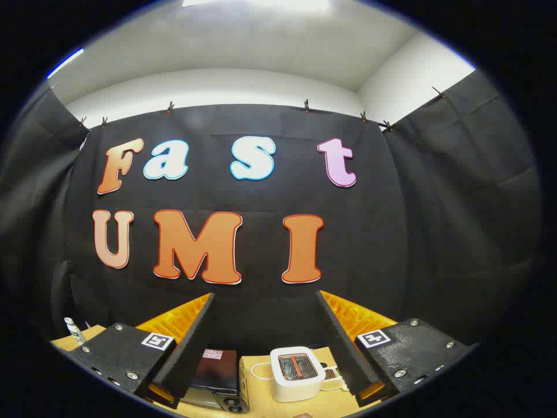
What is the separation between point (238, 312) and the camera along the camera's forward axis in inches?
22.94

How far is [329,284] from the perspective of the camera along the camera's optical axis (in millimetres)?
653

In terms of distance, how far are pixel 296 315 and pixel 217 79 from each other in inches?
89.82

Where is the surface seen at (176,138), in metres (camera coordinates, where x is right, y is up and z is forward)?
(-0.459, 0.378, 0.724)

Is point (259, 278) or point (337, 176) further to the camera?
point (337, 176)

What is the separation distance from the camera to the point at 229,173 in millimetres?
708

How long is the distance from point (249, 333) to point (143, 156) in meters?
0.978

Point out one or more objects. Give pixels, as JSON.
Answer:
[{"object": "toaster oven", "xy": [218, 377]}, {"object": "small bottle", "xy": [75, 330]}, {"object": "wooden table", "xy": [259, 383]}, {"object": "white slot toaster", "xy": [297, 373]}]

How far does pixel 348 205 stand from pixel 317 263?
29.8 centimetres

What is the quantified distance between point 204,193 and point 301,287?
540 mm

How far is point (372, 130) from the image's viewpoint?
0.896m

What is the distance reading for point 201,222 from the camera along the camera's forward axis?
647 millimetres

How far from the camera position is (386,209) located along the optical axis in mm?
769

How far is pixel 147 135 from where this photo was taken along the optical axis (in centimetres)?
71.4

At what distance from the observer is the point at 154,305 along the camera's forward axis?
53.5 cm

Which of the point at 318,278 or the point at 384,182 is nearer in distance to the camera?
the point at 318,278

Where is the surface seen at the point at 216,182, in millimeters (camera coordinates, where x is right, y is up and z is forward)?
(-236, 117, 692)
